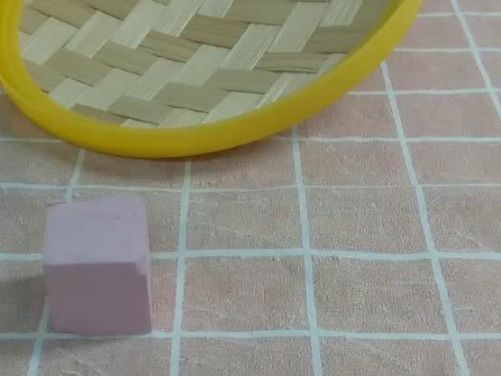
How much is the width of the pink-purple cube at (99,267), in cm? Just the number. 3.5
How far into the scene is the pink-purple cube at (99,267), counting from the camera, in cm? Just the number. 26.8
